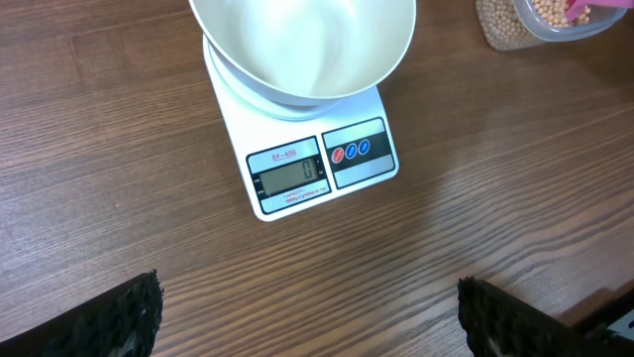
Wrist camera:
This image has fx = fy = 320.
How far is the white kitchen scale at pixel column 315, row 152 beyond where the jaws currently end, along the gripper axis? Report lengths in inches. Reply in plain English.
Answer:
8.2in from the fingertips.
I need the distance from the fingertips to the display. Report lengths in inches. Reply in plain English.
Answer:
7.8in away.
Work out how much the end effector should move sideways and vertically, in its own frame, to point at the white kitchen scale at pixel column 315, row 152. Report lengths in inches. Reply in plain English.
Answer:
It's 0.1in left and 1.4in down.
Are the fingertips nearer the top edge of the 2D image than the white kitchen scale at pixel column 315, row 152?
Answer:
No.
